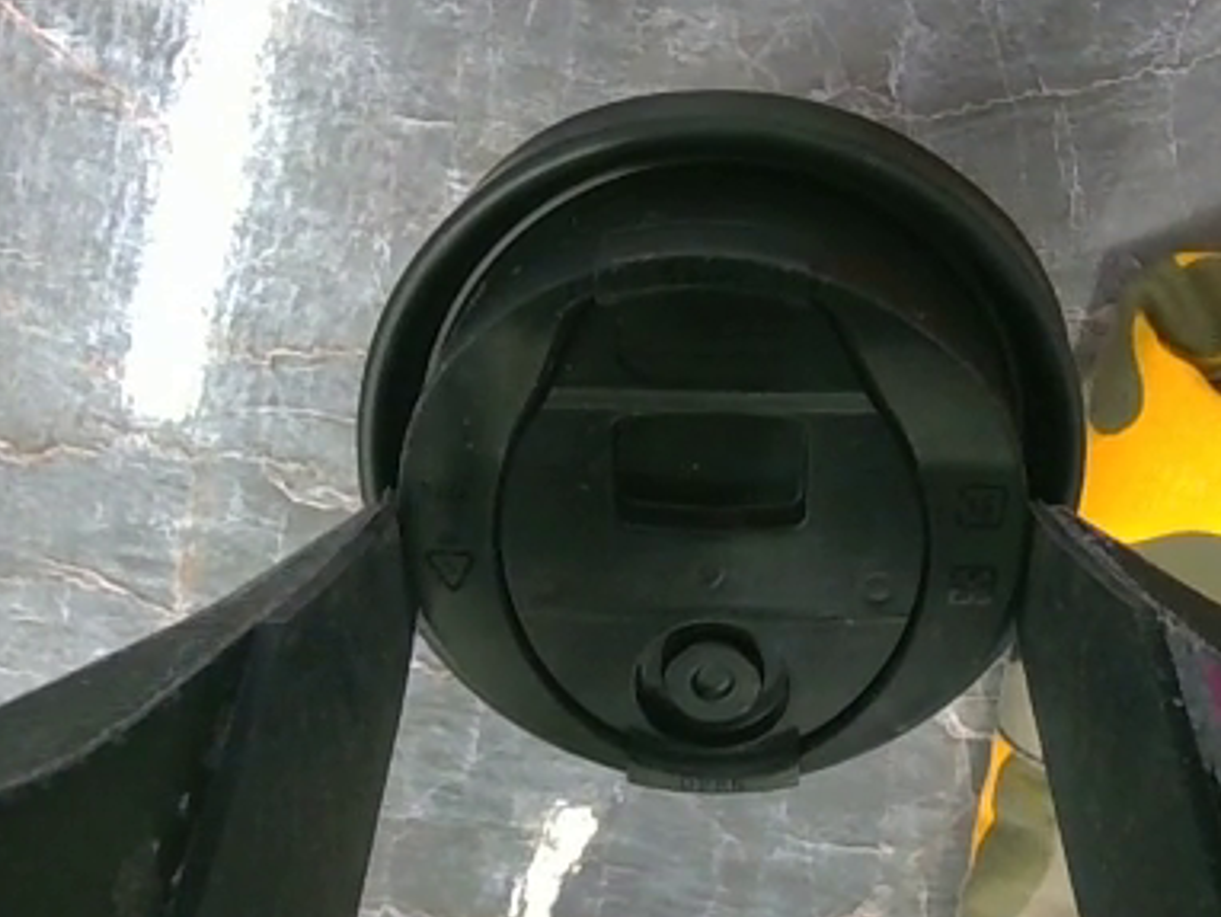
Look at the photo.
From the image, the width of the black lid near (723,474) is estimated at 8 cm.
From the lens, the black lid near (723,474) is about 13 cm away.
